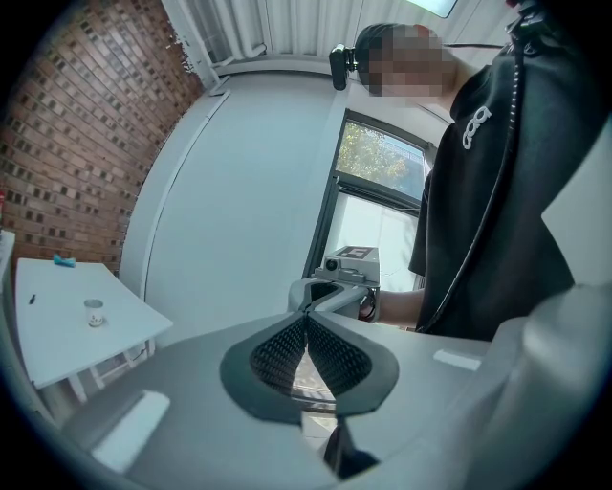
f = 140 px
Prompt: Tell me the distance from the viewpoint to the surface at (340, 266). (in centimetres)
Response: It's 21.6 centimetres away.

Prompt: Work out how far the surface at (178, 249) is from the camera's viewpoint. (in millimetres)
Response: Around 694 millimetres.

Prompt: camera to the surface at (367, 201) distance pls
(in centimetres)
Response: I'd estimate 101.8 centimetres.

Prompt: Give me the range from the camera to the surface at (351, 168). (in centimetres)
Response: Estimated at 101.8 centimetres.

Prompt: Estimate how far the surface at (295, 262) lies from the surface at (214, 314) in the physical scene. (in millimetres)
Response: approx 525 millimetres

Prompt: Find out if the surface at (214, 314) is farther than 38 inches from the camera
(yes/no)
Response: No

